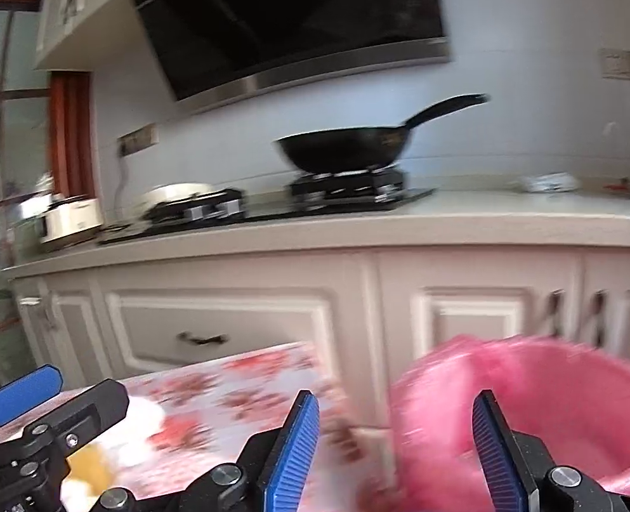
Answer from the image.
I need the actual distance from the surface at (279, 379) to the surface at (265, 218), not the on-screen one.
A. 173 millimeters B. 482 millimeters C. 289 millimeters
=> C.
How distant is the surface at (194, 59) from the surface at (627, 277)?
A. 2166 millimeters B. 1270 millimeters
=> B.
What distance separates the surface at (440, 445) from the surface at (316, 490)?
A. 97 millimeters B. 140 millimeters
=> B.
